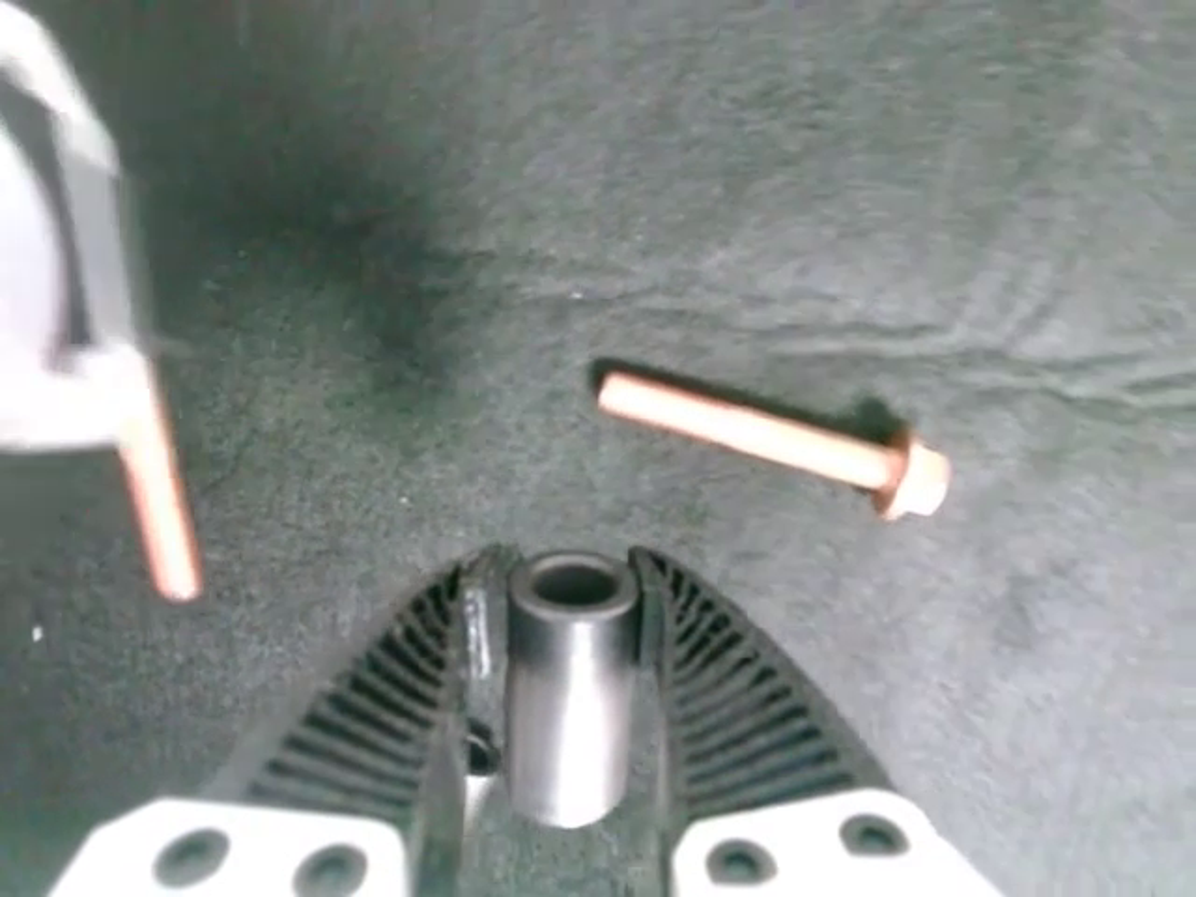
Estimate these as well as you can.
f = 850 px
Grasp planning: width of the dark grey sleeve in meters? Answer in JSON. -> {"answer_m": 0.019}
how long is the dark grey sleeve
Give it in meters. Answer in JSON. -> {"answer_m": 0.042}
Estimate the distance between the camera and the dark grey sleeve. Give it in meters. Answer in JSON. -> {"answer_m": 0.120}
